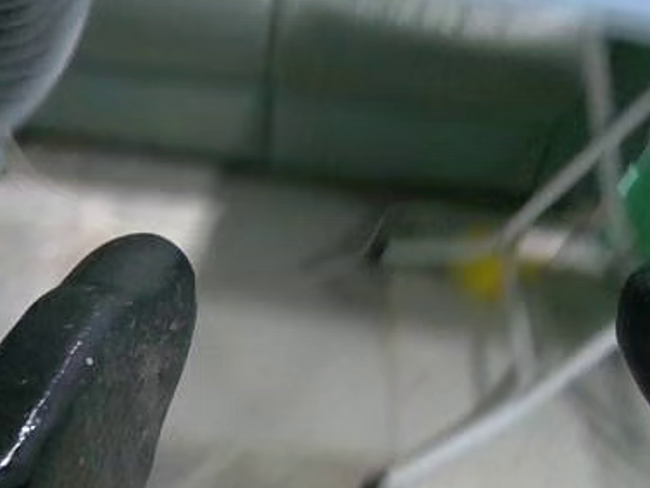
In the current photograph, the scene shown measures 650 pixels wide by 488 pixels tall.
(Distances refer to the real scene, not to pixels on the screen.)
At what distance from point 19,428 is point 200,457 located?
3.023ft

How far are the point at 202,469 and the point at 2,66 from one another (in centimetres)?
64.7

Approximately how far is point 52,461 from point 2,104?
39.4 cm

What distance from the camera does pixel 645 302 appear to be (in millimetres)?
93

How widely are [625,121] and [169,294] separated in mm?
1023

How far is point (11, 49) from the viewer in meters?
0.407

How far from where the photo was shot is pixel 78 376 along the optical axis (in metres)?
0.067

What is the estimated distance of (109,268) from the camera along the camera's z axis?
0.085 m

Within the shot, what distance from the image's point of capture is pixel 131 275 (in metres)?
0.085

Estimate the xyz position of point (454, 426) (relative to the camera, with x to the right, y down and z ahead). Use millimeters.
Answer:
(189, 265, 1027)

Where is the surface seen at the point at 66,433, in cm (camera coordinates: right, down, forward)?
(-2.3, 1.7, 6.4)

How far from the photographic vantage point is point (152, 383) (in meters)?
0.087

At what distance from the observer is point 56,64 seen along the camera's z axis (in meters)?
0.427

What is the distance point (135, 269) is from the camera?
87 mm

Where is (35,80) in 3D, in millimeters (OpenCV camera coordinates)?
(-171, -97, 421)

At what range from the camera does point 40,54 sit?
0.419 metres
